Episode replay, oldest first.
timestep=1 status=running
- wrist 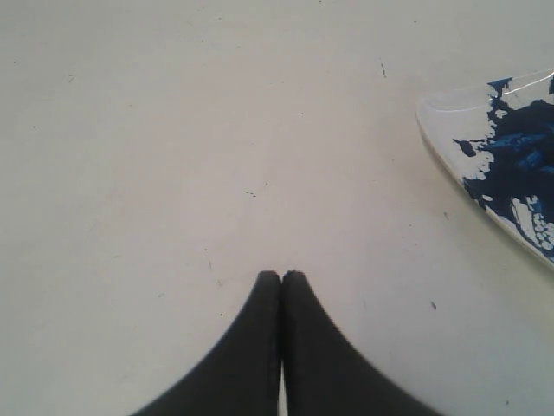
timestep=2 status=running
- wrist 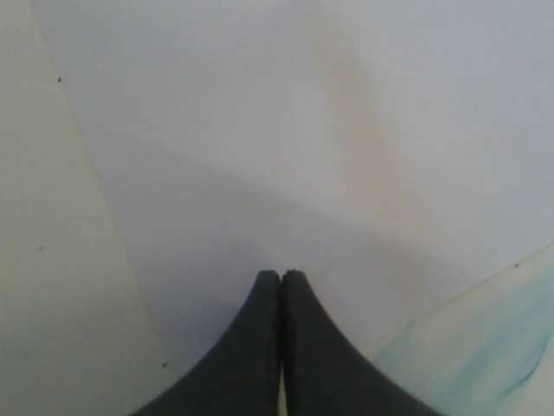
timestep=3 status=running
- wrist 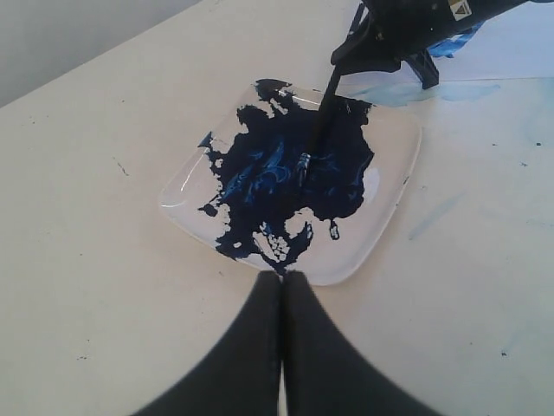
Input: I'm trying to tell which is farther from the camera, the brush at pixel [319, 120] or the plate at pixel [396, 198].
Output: The brush, I'd say.
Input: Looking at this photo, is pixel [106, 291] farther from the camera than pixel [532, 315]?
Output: Yep.
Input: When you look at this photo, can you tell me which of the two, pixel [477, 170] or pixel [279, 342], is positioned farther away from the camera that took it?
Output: I think pixel [477, 170].
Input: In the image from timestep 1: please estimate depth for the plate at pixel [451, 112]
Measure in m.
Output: Roughly 0.369 m from the viewpoint.
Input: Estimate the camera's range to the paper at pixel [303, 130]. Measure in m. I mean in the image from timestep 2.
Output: The camera is 0.151 m from the paper at pixel [303, 130].
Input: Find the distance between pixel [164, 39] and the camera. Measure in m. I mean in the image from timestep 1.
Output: Close to 0.480 m.
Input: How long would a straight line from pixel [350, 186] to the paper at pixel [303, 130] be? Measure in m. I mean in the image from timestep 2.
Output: Best guess: 0.026 m.
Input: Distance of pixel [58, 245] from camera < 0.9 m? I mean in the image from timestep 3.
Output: Yep.
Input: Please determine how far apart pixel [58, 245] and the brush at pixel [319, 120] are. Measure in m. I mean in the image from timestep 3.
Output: About 0.326 m.
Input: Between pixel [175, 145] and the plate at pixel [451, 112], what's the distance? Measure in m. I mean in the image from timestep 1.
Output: It comes to 0.236 m.
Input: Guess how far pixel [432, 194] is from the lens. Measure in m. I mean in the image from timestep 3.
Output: It's 0.433 m away.
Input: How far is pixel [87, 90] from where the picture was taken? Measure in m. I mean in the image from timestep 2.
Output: It's 0.138 m away.
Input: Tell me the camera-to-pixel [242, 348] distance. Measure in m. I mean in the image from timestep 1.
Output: 0.078 m.
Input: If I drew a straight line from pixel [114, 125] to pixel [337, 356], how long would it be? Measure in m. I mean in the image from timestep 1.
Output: About 0.338 m apart.
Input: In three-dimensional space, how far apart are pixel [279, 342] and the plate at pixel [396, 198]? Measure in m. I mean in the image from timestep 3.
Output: Roughly 0.360 m.
